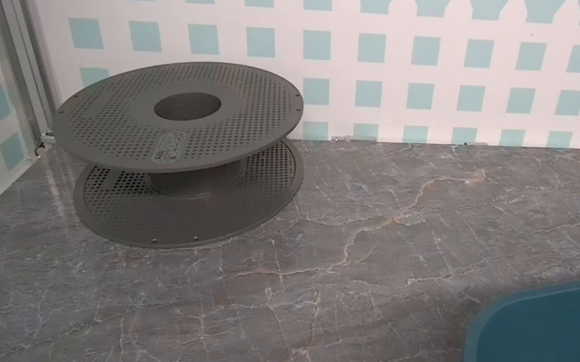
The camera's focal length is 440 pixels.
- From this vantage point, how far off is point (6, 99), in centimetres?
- 49.5 cm
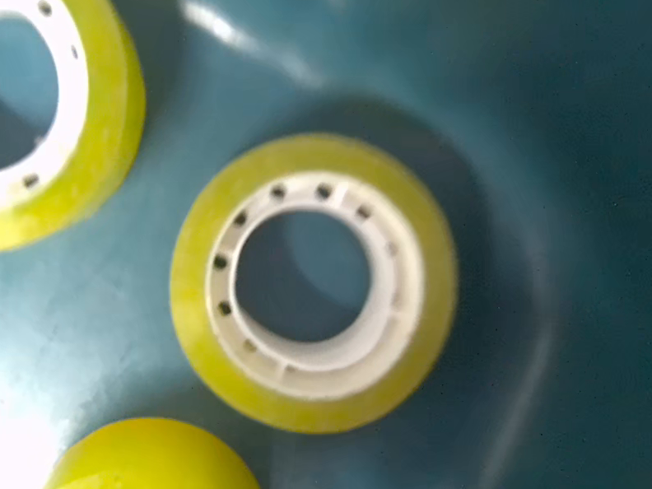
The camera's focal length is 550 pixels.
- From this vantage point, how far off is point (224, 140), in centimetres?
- 10.3 cm
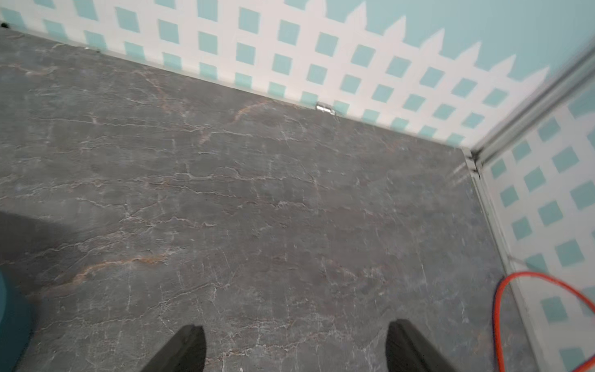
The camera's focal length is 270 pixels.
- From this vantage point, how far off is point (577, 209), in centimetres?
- 39.1 cm
